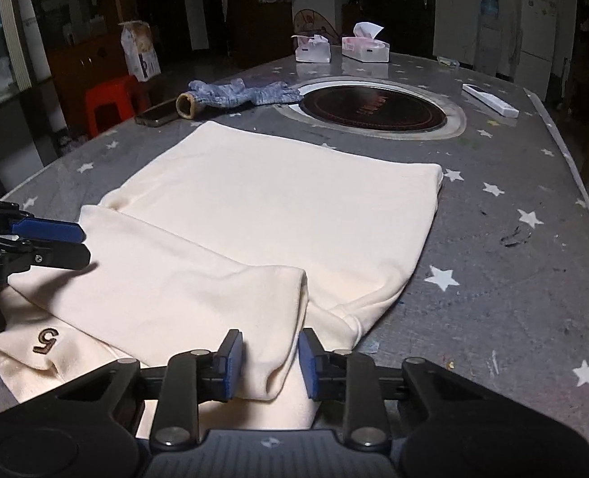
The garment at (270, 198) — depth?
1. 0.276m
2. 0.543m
1

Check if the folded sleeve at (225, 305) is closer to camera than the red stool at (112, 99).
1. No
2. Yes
2

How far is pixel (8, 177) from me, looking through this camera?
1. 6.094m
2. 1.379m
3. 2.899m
2

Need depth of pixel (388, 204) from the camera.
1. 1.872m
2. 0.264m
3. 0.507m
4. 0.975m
2

